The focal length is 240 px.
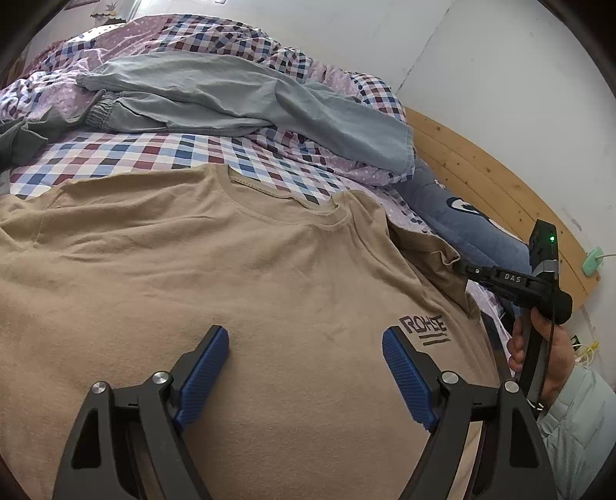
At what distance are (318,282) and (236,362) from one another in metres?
0.107

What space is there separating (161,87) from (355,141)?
51.8 cm

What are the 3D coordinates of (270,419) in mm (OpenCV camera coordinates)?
(-16, 74, 97)

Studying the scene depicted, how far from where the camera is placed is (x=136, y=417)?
0.054 m

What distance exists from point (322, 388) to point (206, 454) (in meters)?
0.073

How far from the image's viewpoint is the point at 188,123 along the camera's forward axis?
0.355 metres

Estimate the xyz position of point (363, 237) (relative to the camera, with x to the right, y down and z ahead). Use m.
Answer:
(0.080, -0.039, 0.307)

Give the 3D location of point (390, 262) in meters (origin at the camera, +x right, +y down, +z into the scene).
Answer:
(0.112, -0.006, 0.291)

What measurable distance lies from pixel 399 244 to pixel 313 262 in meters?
0.166

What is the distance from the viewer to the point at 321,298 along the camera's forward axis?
0.188 metres

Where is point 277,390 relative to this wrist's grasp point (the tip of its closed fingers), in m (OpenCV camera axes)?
(-0.013, 0.029, -0.020)

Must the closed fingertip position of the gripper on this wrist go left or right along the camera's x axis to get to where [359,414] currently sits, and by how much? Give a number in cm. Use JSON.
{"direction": "right", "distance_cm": 3.3}

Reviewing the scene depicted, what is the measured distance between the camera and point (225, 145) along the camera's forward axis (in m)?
0.381

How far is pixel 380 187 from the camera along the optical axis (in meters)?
0.751

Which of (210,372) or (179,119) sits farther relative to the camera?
(179,119)

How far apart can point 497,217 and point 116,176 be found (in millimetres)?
1113

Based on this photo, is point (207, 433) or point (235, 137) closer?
point (207, 433)

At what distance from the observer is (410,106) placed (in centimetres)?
105.9

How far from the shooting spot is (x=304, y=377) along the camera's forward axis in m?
0.123

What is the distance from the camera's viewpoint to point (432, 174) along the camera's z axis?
846 mm

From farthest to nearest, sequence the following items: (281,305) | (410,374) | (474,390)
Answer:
(281,305) > (410,374) > (474,390)

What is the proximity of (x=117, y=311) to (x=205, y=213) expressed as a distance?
0.430 ft

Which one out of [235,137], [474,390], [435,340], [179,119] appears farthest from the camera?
[235,137]

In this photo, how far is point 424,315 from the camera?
0.236m

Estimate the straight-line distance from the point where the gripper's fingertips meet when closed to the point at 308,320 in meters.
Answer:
0.031

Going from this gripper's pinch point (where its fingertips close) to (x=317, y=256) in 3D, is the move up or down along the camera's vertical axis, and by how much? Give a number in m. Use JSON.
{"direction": "up", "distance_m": 0.045}

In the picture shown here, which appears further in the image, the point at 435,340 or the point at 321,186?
the point at 321,186
